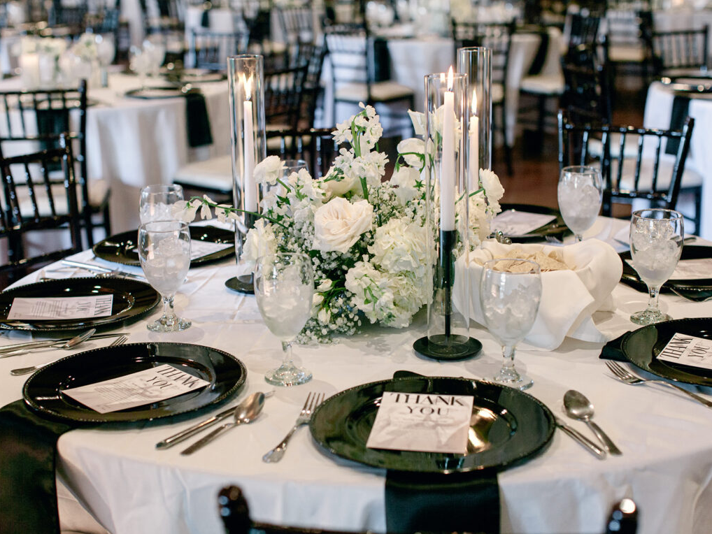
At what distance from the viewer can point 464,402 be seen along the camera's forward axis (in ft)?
3.47

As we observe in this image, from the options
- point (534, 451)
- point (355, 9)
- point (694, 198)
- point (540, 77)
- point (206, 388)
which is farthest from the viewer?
point (355, 9)

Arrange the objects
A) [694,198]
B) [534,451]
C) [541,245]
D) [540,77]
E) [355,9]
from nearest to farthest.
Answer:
[534,451]
[541,245]
[694,198]
[540,77]
[355,9]

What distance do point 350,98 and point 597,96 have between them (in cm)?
250

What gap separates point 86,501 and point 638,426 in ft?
2.43

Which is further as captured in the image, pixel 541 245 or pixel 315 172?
pixel 315 172

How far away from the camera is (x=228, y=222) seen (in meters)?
2.04

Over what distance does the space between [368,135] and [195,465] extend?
0.65 metres

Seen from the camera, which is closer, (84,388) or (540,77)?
(84,388)

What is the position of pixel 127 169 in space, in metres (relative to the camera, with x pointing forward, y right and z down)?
(3.64, -1.06, -0.45)

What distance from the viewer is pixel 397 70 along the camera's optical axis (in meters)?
6.03

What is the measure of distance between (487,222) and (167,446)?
0.73 m

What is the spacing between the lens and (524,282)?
108 centimetres

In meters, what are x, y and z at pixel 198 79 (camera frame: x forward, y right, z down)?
(4.46, -0.89, -1.07)

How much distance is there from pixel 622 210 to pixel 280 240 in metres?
3.95

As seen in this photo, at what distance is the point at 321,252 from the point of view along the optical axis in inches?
50.6

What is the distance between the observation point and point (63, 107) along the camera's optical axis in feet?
11.0

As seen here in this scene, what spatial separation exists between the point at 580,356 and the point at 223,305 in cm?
68

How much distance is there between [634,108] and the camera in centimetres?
784

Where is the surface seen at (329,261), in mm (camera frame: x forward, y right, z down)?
(1298, -43, -10)

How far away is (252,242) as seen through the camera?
1.33m

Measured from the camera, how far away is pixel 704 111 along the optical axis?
3416 mm
